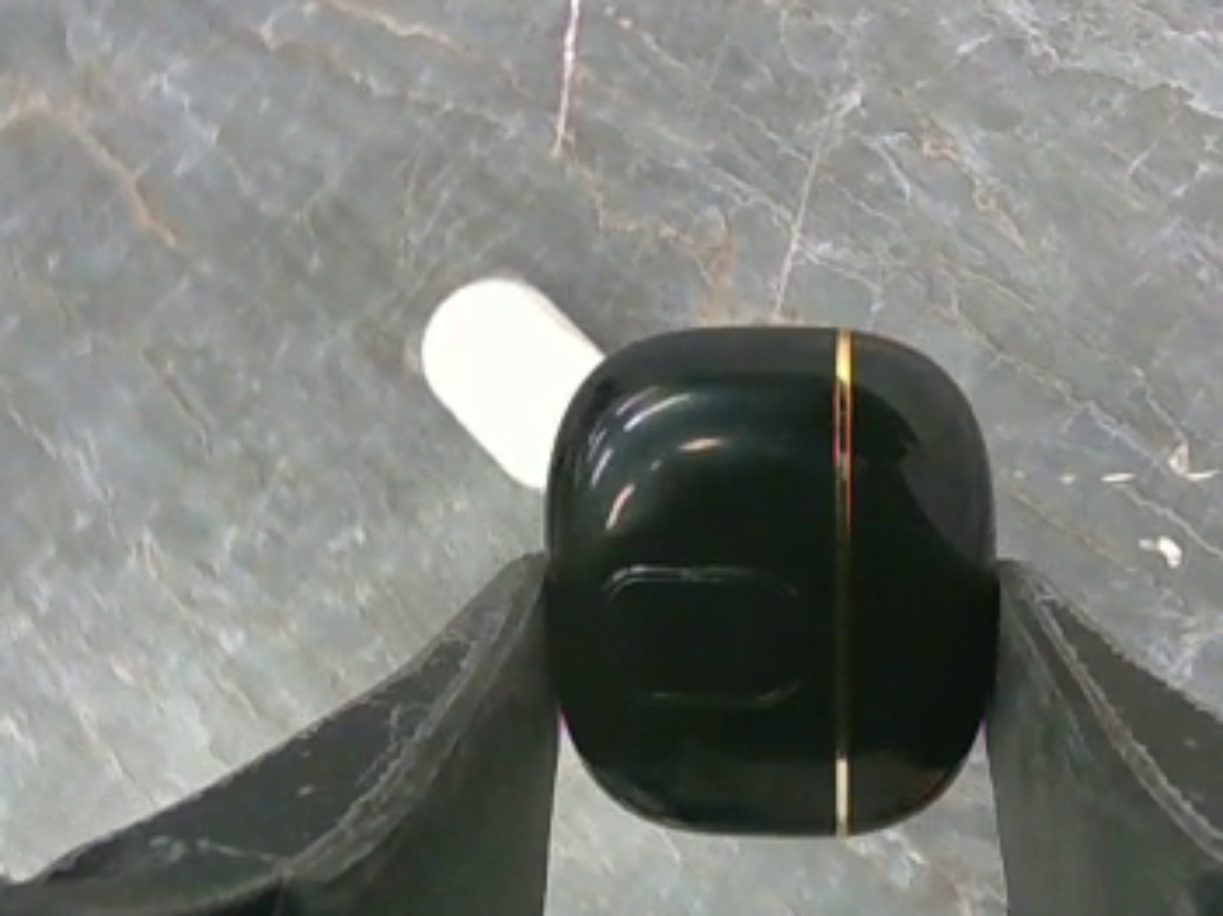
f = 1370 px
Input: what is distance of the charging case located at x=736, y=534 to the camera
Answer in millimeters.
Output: Approx. 128 mm
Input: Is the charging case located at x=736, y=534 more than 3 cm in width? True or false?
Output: True
